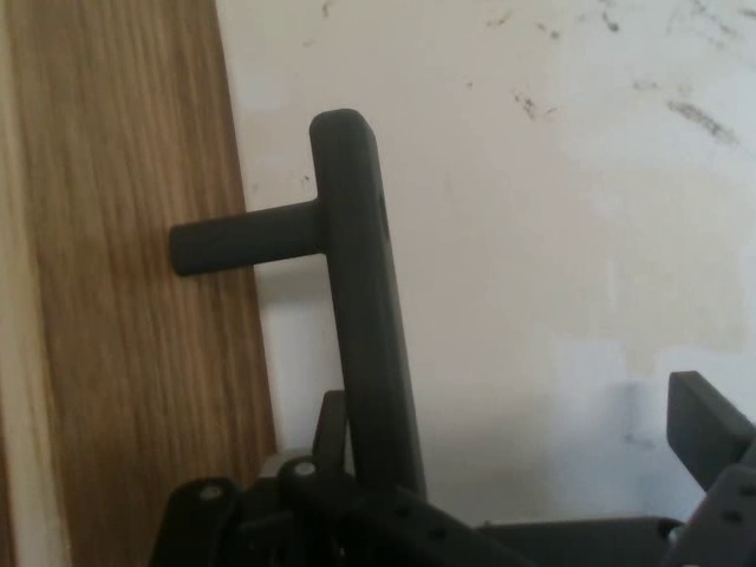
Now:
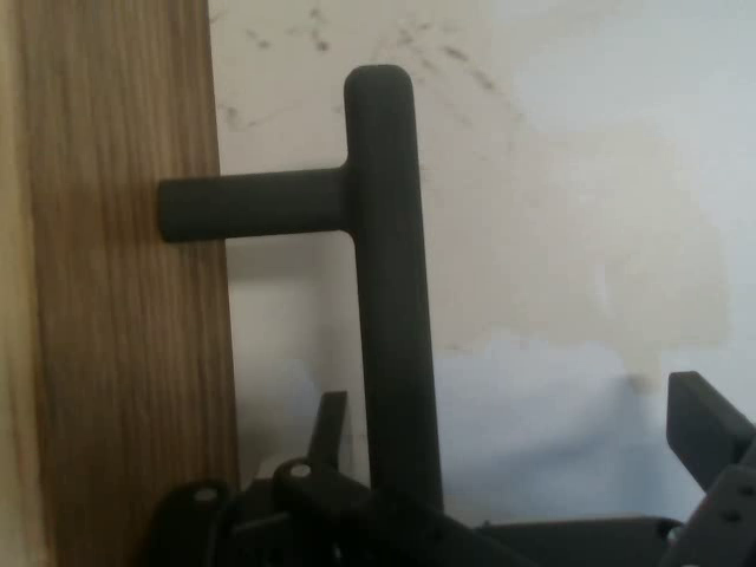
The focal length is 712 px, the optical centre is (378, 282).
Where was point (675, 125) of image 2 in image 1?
out of view
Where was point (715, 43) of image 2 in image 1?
out of view
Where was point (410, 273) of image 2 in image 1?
moved
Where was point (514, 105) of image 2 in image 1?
out of view
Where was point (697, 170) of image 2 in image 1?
out of view
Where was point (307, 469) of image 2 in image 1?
on the gripper
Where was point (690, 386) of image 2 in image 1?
on the gripper
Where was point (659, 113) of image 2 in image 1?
out of view
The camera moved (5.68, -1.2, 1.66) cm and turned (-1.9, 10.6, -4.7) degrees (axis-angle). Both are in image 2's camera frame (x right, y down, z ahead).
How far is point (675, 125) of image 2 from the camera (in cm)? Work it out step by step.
Match in image 1: out of view, so can't triangulate
Estimated depth ≈ 21.3 cm
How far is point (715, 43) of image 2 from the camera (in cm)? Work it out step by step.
Match in image 1: out of view, so can't triangulate
Estimated depth ≈ 21.2 cm
